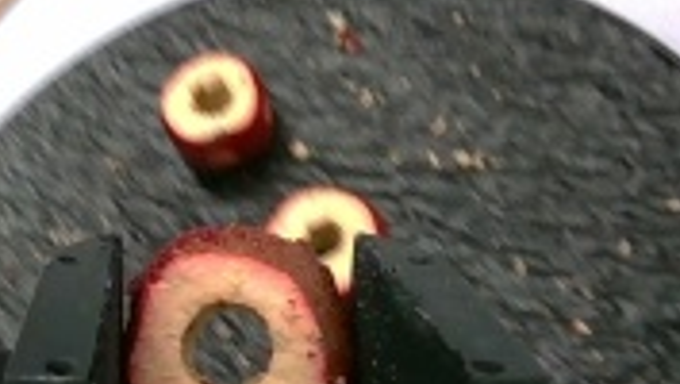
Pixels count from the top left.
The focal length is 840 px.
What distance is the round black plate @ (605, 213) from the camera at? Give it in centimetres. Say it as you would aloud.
Nineteen centimetres.
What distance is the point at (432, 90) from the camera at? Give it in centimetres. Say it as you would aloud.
Twenty-two centimetres.
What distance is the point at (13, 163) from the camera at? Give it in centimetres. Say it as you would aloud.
Twenty-three centimetres.
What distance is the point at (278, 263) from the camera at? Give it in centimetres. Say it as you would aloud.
Nine centimetres.
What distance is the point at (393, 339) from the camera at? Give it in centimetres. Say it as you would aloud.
Nine centimetres.
